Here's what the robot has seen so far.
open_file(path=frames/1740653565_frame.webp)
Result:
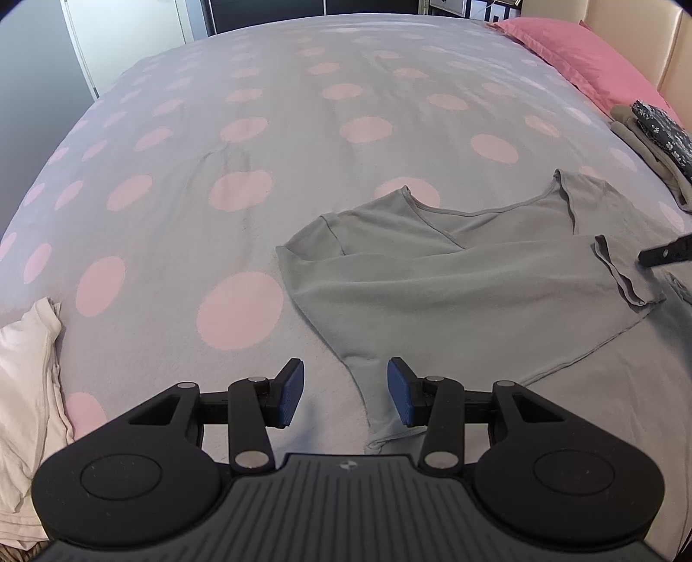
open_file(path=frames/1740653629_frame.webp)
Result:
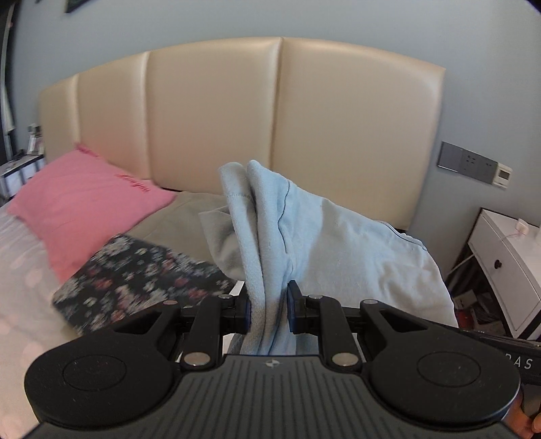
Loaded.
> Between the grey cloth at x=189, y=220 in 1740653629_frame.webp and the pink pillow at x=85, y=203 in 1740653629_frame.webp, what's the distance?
0.34 m
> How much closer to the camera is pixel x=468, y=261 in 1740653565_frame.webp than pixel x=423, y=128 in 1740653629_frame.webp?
0.33 m
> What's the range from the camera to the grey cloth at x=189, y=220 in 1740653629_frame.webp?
0.54 m
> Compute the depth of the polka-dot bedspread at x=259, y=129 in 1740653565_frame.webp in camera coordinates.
0.41 m
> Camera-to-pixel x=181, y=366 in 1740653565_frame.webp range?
0.22 m
